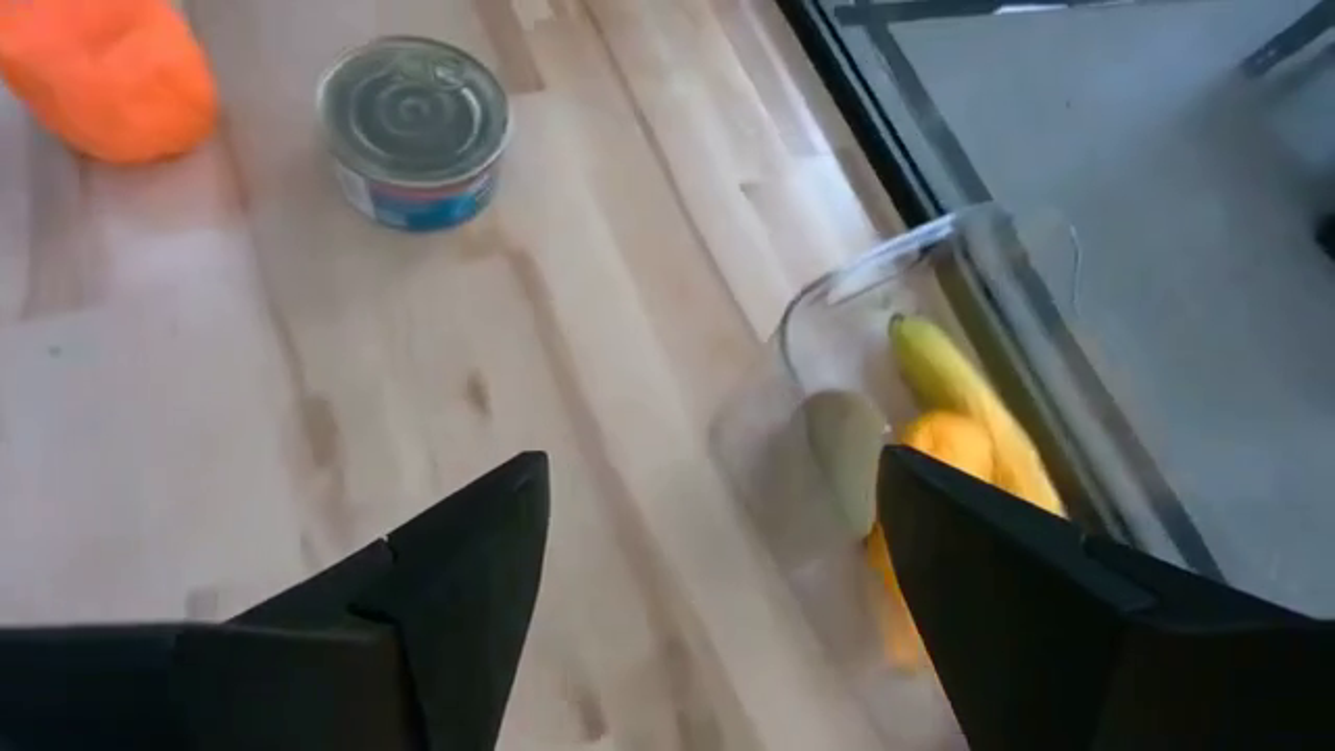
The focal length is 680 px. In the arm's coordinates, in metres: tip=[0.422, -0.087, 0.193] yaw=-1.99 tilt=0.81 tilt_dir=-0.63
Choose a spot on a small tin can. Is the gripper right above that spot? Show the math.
Small tin can: pixel (414, 126)
Where the gripper would land: (588, 605)
Error right in the picture ≈ -0.095 m
Error up in the picture ≈ 0.198 m
Picture right, in the arm's axes = (cos(yaw), sin(yaw)) = (cos(-1.99), sin(-1.99)) = (-0.407, -0.913)
Picture up, in the arm's axes = (-sin(yaw), cos(yaw)) = (0.913, -0.407)
Move = error right × picture right + error up × picture up = -0.095 × (-0.407, -0.913) + 0.198 × (0.913, -0.407) = (0.219, 0.006) m
New position = tip + move = (0.422, -0.087) + (0.219, 0.006) = (0.641, -0.081) m
Distance to move = √(0.219² + 0.006²) = 0.219 m
Lined up (within 0.02 m)? 0.219 ≥ 0.02, so no
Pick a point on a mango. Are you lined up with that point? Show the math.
Mango: pixel (950, 439)
Where the gripper would land: (588, 605)
Error right in the picture ≈ 0.158 m
Error up in the picture ≈ 0.071 m
Picture right, in the arm's axes = (cos(yaw), sin(yaw)) = (cos(-1.99), sin(-1.99)) = (-0.407, -0.913)
Picture up, in the arm's axes = (-sin(yaw), cos(yaw)) = (0.913, -0.407)
Move = error right × picture right + error up × picture up = 0.158 × (-0.407, -0.913) + 0.071 × (0.913, -0.407) = (0.001, -0.173) m
New position = tip + move = (0.422, -0.087) + (0.001, -0.173) = (0.423, -0.260) m
Distance to move = √(0.001² + (-0.173)²) = 0.173 m
Lined up (within 0.02 m)? 0.173 ≥ 0.02, so no
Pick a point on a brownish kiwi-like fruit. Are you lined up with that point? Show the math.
Brownish kiwi-like fruit: pixel (845, 447)
Where the gripper would land: (588, 605)
Error right in the picture ≈ 0.101 m
Error up in the picture ≈ 0.061 m
Picture right, in the arm's axes = (cos(yaw), sin(yaw)) = (cos(-1.99), sin(-1.99)) = (-0.407, -0.913)
Picture up, in the arm's axes = (-sin(yaw), cos(yaw)) = (0.913, -0.407)
Move = error right × picture right + error up × picture up = 0.101 × (-0.407, -0.913) + 0.061 × (0.913, -0.407) = (0.015, -0.117) m
New position = tip + move = (0.422, -0.087) + (0.015, -0.117) = (0.437, -0.204) m
Distance to move = √(0.015² + (-0.117)²) = 0.118 m
Lined up (within 0.02 m)? 0.118 ≥ 0.02, so no
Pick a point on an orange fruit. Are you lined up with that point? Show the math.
Orange fruit: pixel (111, 78)
Where the gripper would land: (588, 605)
Error right in the picture ≈ -0.208 m
Error up in the picture ≈ 0.187 m
Picture right, in the arm's axes = (cos(yaw), sin(yaw)) = (cos(-1.99), sin(-1.99)) = (-0.407, -0.913)
Picture up, in the arm's axes = (-sin(yaw), cos(yaw)) = (0.913, -0.407)
Move = error right × picture right + error up × picture up = -0.208 × (-0.407, -0.913) + 0.187 × (0.913, -0.407) = (0.255, 0.114) m
New position = tip + move = (0.422, -0.087) + (0.255, 0.114) = (0.677, 0.027) m
Distance to move = √(0.255² + 0.114²) = 0.279 m
Lined up (within 0.02 m)? 0.279 ≥ 0.02, so no
